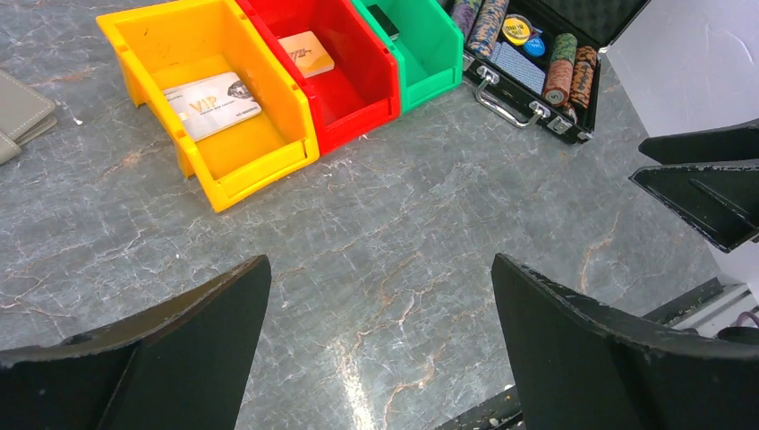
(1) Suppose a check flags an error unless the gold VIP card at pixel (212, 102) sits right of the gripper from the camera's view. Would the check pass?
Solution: no
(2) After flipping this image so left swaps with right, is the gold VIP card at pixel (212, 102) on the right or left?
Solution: right
